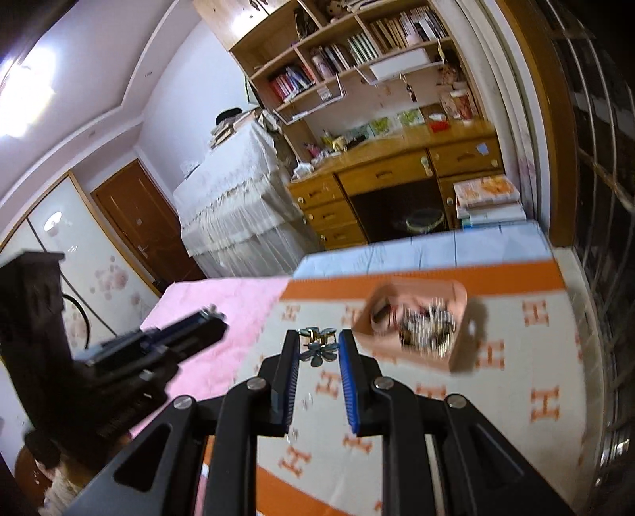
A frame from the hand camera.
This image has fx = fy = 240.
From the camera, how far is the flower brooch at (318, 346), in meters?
0.13 m
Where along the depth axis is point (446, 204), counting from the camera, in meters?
1.04 m
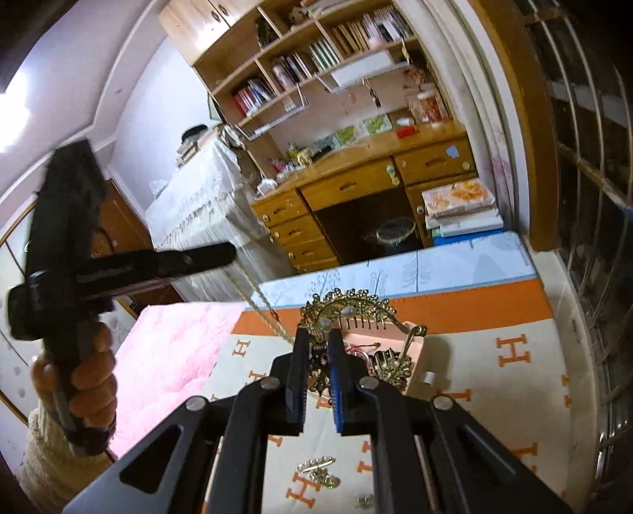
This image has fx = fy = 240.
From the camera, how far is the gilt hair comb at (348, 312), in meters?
0.14 m
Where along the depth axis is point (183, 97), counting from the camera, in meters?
1.39 m
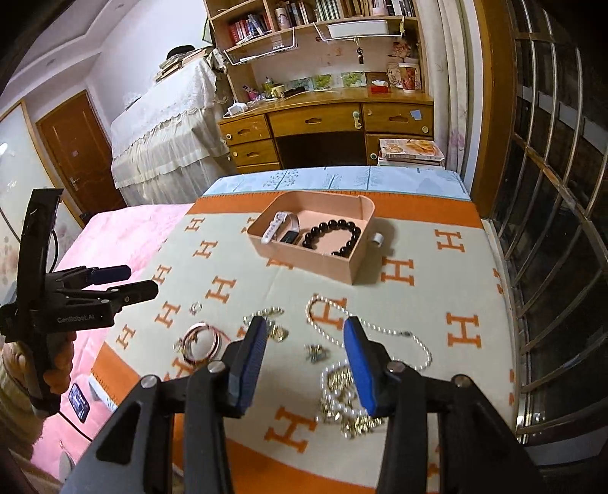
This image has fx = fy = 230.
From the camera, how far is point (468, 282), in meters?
0.26 m
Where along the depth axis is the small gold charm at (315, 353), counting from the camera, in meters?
0.25 m
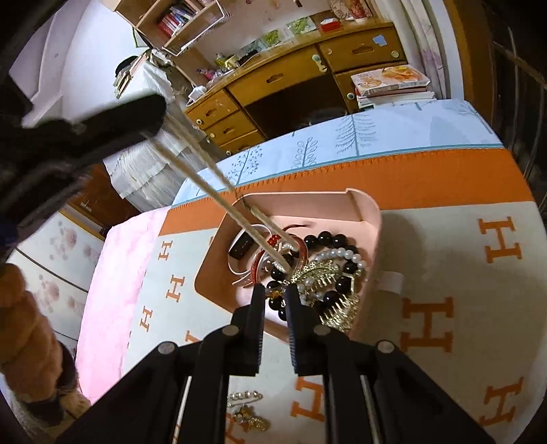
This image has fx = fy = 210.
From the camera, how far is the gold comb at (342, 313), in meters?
0.15 m
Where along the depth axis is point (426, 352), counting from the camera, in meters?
0.11 m
